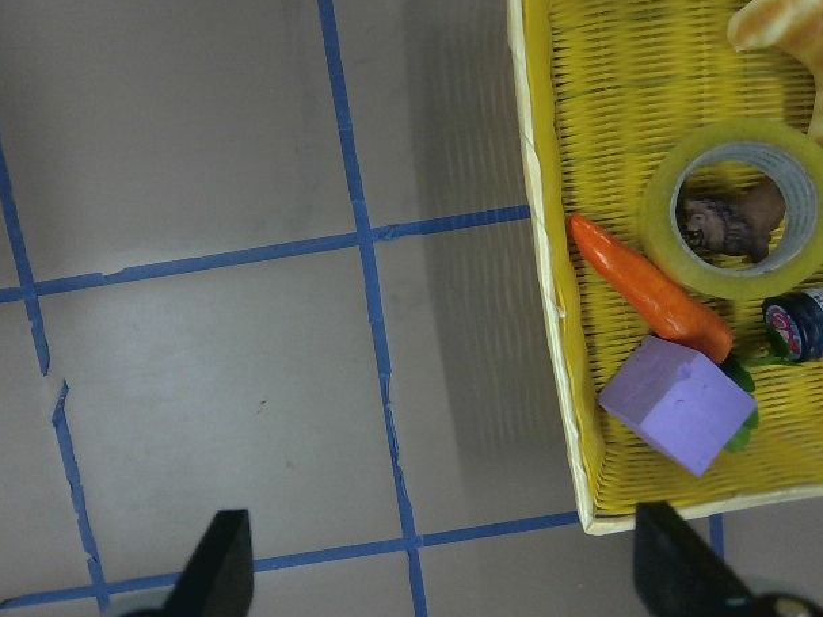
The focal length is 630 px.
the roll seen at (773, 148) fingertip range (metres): 0.338
